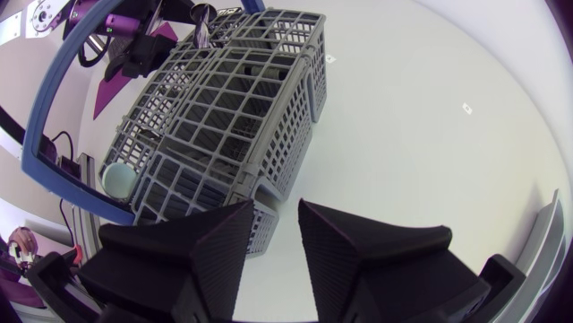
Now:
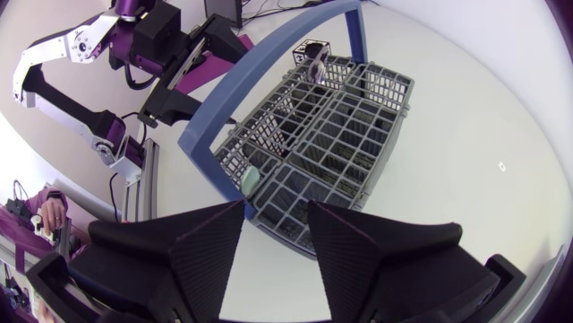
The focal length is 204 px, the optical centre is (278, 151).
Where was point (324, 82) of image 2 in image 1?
[212, 45]
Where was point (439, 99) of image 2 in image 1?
[375, 43]
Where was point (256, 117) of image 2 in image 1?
[141, 105]
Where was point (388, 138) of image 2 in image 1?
[281, 88]
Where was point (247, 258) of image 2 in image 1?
hidden
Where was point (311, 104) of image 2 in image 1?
[190, 72]
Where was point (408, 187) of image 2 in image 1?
[347, 148]
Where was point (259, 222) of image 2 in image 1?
hidden
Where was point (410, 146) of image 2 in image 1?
[343, 99]
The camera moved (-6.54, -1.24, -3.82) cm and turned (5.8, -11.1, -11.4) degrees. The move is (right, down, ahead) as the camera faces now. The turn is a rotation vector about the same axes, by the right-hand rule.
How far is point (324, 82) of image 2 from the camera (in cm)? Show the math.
Same point in image 1: (212, 45)
Lens distortion: too large to triangulate
Depth ≈ 22.0 cm
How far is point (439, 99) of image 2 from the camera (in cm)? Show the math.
Same point in image 1: (375, 43)
Lens distortion: too large to triangulate
Depth ≈ 29.4 cm
